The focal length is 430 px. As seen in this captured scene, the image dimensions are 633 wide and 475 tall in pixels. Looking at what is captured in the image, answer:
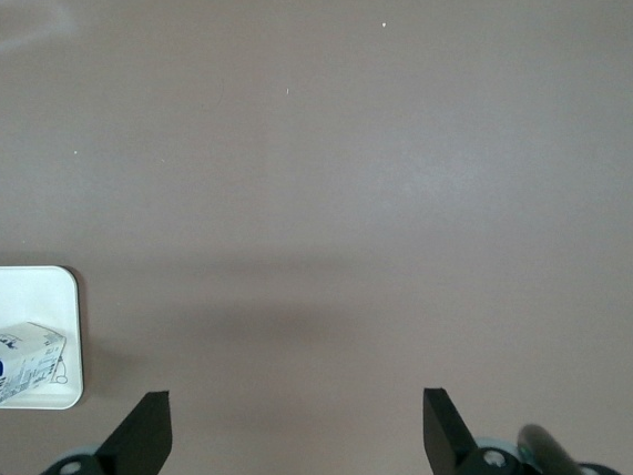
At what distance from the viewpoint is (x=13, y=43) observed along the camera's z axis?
0.638 m

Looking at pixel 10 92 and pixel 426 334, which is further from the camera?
pixel 10 92

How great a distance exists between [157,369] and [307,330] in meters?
0.236

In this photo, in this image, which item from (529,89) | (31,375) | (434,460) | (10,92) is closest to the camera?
(434,460)

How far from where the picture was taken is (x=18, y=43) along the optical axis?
63.7 cm

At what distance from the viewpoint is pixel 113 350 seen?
65.1cm

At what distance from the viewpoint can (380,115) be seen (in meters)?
0.583

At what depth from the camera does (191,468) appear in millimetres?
649

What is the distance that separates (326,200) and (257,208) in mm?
98

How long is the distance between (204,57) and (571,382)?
0.682 m

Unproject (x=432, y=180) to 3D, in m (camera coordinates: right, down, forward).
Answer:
(0.159, -0.078, 0.581)

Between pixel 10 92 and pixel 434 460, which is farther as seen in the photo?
pixel 10 92

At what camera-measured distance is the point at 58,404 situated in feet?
2.152

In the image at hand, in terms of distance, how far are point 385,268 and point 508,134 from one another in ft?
0.796

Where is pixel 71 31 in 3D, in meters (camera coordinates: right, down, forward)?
(-0.356, -0.299, 0.627)

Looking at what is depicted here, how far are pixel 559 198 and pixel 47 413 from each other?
32.32 inches

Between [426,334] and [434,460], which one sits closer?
[434,460]

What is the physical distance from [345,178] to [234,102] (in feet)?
0.620

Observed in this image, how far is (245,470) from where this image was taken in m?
0.640

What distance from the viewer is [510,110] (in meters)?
0.563

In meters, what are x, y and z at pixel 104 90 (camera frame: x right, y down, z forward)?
(-0.307, -0.214, 0.627)

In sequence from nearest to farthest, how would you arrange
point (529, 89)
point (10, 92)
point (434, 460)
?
point (434, 460), point (529, 89), point (10, 92)

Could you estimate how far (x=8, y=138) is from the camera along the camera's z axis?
0.648 meters
